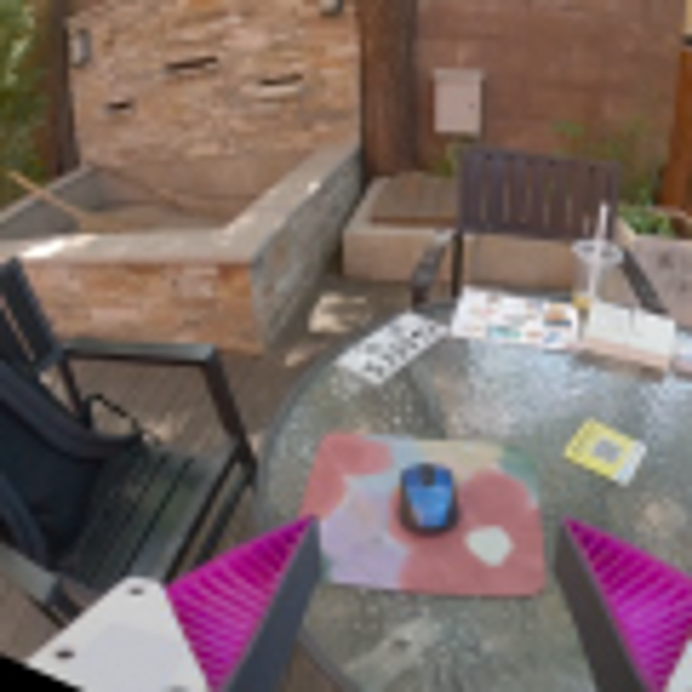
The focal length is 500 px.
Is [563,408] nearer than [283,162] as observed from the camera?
Yes

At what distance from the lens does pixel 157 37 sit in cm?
305.4

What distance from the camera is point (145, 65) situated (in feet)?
10.516

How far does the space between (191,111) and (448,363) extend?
3.487 meters

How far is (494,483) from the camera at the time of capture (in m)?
0.526

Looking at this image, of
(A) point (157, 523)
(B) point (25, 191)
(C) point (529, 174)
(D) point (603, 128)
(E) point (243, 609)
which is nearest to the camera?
(E) point (243, 609)

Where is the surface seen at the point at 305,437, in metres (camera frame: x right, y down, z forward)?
(-0.052, 0.113, 0.616)

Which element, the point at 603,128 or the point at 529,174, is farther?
the point at 603,128

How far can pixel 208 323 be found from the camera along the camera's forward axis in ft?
6.722

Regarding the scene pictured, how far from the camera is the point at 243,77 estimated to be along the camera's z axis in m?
3.152

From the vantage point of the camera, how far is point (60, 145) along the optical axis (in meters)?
3.660

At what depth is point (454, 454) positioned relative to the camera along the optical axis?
57.0cm

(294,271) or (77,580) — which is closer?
(77,580)

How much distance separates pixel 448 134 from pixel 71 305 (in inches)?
104.11

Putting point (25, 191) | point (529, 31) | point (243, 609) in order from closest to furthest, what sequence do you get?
point (243, 609) < point (529, 31) < point (25, 191)

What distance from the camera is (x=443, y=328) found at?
78.6cm

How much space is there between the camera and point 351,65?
2961 mm

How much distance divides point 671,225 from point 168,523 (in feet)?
7.349

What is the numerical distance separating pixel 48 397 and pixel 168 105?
10.589 feet

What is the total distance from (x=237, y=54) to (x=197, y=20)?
453 mm

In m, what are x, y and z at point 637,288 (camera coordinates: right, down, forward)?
(0.680, -0.137, 1.032)

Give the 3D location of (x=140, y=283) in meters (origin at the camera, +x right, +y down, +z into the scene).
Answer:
(-0.895, -0.262, 2.013)

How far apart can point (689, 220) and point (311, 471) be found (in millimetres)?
2117
